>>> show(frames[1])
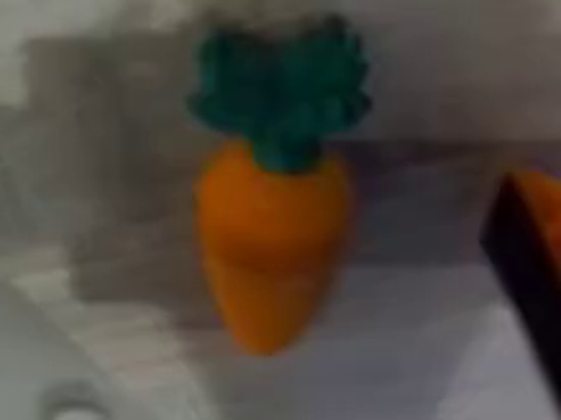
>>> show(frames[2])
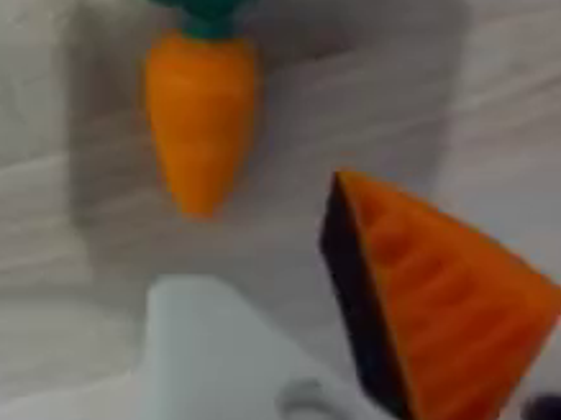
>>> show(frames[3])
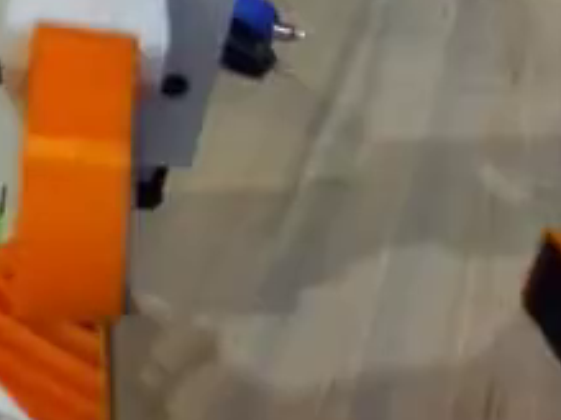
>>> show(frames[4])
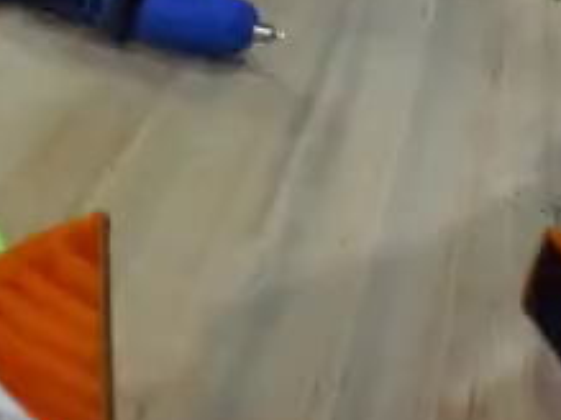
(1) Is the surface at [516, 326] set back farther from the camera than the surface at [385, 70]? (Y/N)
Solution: N
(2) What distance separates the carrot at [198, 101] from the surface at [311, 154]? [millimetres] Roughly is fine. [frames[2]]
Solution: about 53 millimetres
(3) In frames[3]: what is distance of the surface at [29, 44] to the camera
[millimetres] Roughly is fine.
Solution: about 171 millimetres
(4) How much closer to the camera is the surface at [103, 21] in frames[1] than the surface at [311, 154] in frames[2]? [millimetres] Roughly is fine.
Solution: 105 millimetres
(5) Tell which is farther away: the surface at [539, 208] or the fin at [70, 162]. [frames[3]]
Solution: the surface at [539, 208]
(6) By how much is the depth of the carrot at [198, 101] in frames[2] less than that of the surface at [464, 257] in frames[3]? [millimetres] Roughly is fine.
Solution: 263 millimetres
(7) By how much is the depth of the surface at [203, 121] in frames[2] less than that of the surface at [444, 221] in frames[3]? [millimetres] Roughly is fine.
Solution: 283 millimetres
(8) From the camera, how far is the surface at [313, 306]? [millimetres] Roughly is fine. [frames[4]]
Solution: about 444 millimetres
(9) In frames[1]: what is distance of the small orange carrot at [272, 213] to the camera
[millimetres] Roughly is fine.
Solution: about 169 millimetres
